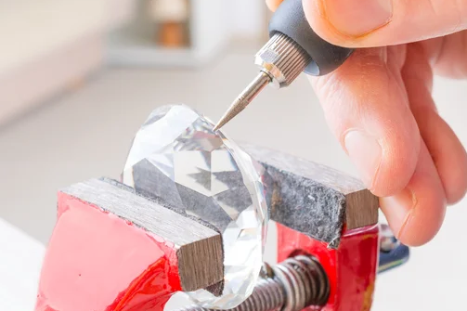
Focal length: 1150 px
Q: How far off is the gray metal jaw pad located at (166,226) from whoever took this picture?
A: 265 mm.
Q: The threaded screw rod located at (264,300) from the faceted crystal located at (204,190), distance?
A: 36 mm.
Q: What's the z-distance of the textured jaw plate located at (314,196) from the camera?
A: 292 mm.
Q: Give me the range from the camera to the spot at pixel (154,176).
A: 288 mm.
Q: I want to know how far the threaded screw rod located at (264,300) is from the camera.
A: 297 mm.
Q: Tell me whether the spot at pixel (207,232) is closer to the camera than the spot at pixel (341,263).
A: Yes.
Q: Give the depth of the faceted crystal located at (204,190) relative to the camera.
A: 282 mm.
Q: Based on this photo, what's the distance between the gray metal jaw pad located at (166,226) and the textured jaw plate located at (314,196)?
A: 46 mm.
